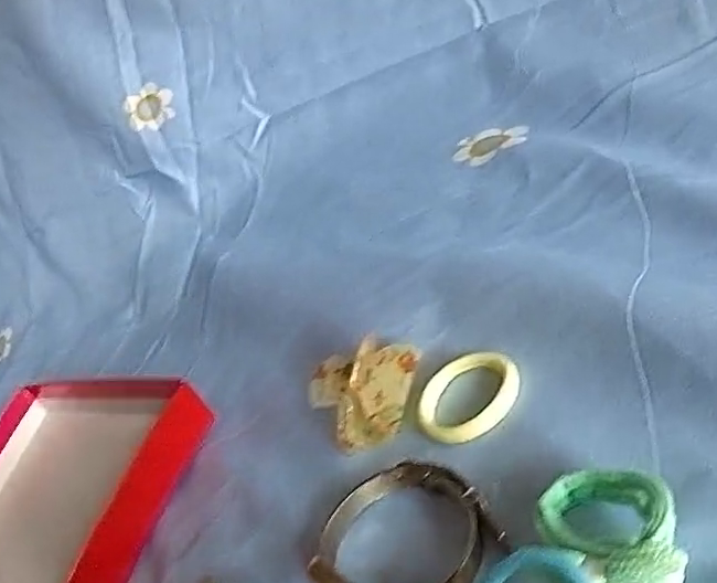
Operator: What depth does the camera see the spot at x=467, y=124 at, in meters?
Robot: The spot at x=467, y=124 sits about 0.423 meters away.
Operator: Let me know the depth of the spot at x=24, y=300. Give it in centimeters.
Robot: Depth: 69.5 centimeters.
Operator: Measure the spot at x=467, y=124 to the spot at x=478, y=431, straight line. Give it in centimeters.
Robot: About 25.5 centimeters.
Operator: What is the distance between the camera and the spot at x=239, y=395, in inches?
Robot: Around 13.7 inches.
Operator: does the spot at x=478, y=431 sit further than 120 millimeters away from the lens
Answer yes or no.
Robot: Yes
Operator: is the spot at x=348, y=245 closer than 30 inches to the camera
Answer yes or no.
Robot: Yes
